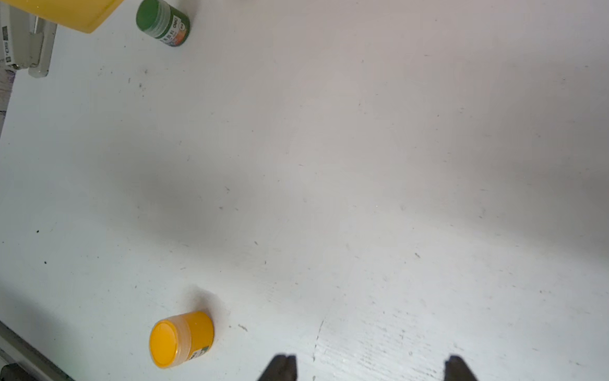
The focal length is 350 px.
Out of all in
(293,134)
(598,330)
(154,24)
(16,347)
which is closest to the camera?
(598,330)

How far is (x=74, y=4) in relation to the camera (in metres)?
0.263

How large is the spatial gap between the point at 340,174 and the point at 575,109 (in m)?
0.152

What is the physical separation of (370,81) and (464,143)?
0.265 ft

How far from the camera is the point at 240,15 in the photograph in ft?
1.076

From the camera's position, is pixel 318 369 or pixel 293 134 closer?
pixel 318 369

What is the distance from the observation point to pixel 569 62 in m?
0.178

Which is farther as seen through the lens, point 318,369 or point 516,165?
point 318,369

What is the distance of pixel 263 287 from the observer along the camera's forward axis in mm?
284

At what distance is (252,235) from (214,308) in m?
0.067

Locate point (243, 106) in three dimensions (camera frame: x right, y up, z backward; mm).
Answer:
(-50, 69, -315)

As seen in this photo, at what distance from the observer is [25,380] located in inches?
16.98

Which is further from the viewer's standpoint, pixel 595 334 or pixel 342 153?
pixel 342 153

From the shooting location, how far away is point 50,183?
47.6 centimetres

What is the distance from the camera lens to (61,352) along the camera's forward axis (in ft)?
1.390

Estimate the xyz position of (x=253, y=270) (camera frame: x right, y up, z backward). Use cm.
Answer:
(-3.7, -5.8, -29.2)

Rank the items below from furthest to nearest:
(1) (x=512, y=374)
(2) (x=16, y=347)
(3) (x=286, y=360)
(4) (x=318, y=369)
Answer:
(2) (x=16, y=347), (4) (x=318, y=369), (1) (x=512, y=374), (3) (x=286, y=360)

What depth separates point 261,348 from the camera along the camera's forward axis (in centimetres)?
28.1

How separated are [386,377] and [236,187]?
18.0 centimetres

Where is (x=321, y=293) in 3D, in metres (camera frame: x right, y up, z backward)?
(0.014, -0.068, -0.256)

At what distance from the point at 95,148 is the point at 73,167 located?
4.3 centimetres

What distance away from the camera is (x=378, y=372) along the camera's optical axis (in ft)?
0.746

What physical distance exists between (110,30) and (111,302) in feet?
0.935
